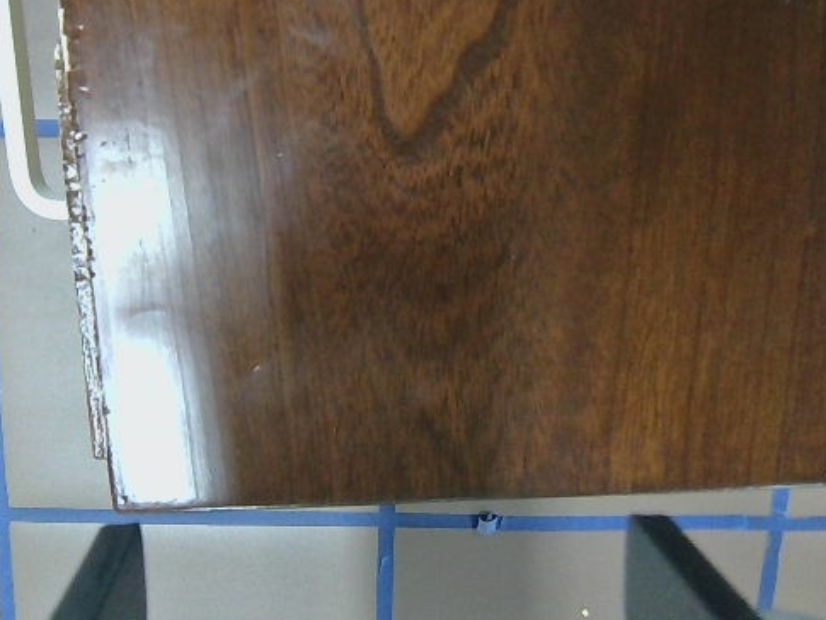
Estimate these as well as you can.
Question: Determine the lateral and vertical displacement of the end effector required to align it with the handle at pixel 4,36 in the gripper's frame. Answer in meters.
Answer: Shift 0.127 m to the left and 0.121 m up.

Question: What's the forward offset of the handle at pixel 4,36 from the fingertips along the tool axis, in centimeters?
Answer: 14.0 cm from the fingertips.

